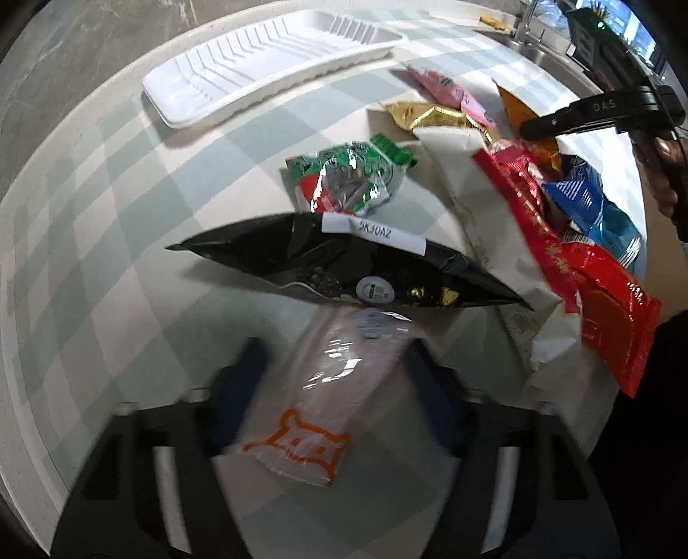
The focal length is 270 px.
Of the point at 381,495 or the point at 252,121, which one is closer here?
the point at 381,495

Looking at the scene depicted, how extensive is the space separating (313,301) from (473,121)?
172 mm

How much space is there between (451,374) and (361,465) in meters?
0.062

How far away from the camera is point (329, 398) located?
0.107m

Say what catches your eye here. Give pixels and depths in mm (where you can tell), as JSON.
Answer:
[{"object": "green-and-red crinkled wrapper", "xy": [348, 181], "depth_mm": 137}, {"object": "long white ribbed plastic tray", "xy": [267, 69], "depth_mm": 214}, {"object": "white paper-like bag", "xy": [468, 189], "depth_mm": 139}, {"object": "red foil packet", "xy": [572, 262]}, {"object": "blue wrapper", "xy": [589, 201]}, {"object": "white label strip", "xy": [374, 232], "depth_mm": 95}]

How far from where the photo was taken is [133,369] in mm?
113

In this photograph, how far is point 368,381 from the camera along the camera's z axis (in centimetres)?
11.1

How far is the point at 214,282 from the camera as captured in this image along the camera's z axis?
0.434 feet

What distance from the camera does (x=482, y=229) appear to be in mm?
137

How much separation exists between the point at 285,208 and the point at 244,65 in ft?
0.760

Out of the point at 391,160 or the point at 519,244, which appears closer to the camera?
the point at 519,244

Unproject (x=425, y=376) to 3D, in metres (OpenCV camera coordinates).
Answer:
(0.034, 0.037, 0.092)

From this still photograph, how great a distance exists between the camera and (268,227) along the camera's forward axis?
97 millimetres

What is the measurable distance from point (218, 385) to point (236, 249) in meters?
0.051

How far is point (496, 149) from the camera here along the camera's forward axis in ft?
0.468

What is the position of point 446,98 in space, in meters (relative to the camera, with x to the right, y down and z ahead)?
(0.101, -0.164, 0.187)

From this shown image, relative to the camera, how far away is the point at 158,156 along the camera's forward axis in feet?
0.556

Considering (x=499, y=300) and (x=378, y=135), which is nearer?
(x=499, y=300)
